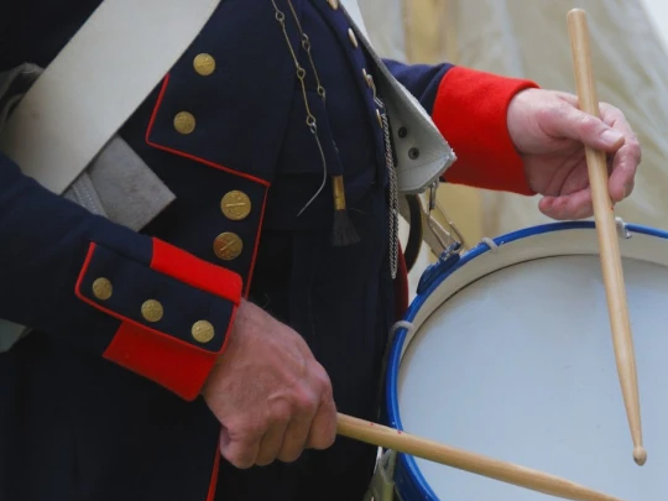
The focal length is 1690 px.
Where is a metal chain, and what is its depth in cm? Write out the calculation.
Pixel: (391, 193)
Endpoints: (377, 95), (395, 277)
Size in the image = sqrt((395 - 377)^2 + (277 - 95)^2) = 183 px
Physical size: about 15.8 cm
Distance = focal length * physical size / size in the image = 1690 * 15.8 / 183 = 145.9 cm
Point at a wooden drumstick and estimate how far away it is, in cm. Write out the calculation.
Pixel: (608, 235)
Endpoints: (574, 9), (641, 462)
Size in the image = sqrt((641 - 574)^2 + (462 - 9)^2) = 458 px
Physical size: about 38.8 cm
Distance = focal length * physical size / size in the image = 1690 * 38.8 / 458 = 143.2 cm
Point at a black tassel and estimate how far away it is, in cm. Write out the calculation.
Pixel: (342, 217)
Endpoints: (337, 177), (345, 245)
Size in the image = sqrt((345 - 337)^2 + (245 - 177)^2) = 68 px
Physical size: about 5.4 cm
Distance = focal length * physical size / size in the image = 1690 * 5.4 / 68 = 134.2 cm
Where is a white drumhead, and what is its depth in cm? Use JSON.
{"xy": [577, 416], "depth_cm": 149.7}
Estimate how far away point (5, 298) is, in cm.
120.0
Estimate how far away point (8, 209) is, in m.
1.188
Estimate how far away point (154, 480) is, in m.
1.329
